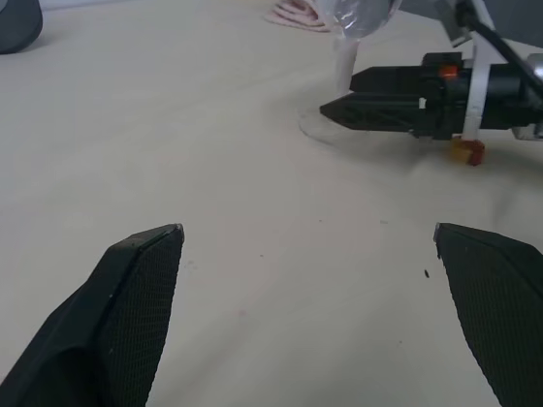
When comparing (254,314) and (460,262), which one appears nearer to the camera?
(460,262)

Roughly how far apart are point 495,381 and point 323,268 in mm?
161

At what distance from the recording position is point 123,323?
6.6 centimetres

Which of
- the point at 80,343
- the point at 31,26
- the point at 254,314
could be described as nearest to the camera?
the point at 80,343

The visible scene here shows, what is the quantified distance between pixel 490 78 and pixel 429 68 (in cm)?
4.5

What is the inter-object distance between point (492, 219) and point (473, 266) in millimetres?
223

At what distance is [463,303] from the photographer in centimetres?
8.9

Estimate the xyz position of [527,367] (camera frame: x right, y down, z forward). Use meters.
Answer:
(0.046, 0.029, 0.066)

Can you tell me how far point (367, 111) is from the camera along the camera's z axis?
290mm

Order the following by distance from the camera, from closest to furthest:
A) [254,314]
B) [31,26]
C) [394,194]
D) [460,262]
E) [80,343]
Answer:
[80,343] → [460,262] → [254,314] → [394,194] → [31,26]

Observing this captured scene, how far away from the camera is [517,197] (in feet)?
0.968

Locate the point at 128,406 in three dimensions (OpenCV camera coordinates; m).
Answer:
(-0.025, 0.036, 0.068)

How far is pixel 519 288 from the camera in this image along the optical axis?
0.068 meters

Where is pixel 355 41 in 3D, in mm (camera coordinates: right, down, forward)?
(65, -126, 292)

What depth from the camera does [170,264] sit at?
0.309ft

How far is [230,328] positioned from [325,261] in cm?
7.5

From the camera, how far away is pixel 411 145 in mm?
346

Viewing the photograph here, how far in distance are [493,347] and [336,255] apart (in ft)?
0.550

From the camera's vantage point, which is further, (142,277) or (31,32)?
(31,32)

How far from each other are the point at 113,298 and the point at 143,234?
31 mm

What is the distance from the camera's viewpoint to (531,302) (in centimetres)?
6.5

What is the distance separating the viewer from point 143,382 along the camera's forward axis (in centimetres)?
7.4

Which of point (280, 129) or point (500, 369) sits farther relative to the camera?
point (280, 129)
